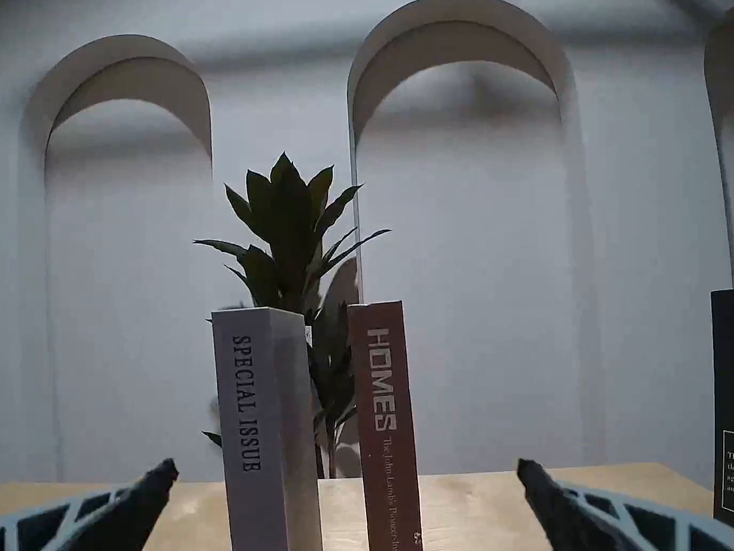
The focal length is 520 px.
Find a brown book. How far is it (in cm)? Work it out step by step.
Pixel: (374, 322)
Endpoints: (363, 482), (417, 477)
Size in pixels = √((417 - 363)² + (482 - 477)²) = 54 px
Actual size ≈ 4.0 cm
Distance = focal length · actual size / size in pixels = 520 · 4.0 / 54 = 38.5 cm
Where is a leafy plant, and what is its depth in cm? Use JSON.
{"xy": [289, 212], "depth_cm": 146.3}
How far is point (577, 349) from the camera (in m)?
1.873
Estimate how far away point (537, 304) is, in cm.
188.9
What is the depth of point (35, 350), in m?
1.939
